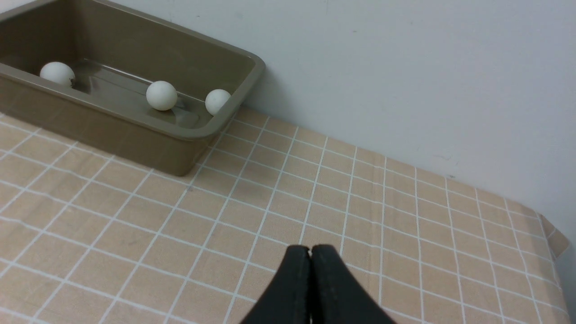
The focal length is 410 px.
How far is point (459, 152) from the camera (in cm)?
61.2
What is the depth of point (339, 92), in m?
0.596
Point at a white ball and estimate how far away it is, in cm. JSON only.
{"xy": [160, 92], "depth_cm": 55.1}
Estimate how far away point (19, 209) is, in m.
0.402
